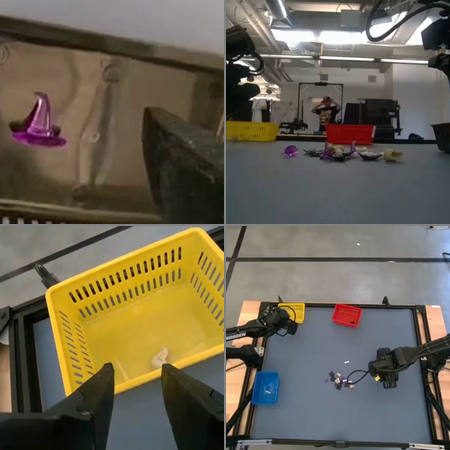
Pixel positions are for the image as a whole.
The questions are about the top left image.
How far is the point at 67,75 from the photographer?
184 mm

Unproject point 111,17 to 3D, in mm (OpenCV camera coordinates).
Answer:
(-1, -41, 185)

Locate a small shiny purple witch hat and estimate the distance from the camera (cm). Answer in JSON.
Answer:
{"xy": [37, 123], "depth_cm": 18.4}

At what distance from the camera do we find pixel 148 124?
0.356 feet

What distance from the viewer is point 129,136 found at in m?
0.203

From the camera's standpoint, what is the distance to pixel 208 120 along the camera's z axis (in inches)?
8.33

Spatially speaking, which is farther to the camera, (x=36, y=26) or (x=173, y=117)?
(x=36, y=26)

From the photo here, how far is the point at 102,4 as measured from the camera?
181 mm

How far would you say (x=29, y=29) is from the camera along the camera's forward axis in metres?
0.122

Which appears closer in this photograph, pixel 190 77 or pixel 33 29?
pixel 33 29

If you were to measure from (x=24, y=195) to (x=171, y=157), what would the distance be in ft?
0.392

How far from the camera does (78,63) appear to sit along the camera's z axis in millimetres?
183

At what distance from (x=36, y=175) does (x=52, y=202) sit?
0.016 m

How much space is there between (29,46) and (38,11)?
0.61 inches

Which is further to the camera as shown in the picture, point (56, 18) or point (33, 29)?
point (56, 18)

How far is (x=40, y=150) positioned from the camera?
19.2cm

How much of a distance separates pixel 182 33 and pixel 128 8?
28 mm

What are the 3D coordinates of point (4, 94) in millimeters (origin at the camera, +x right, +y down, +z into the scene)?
(-46, -7, 178)
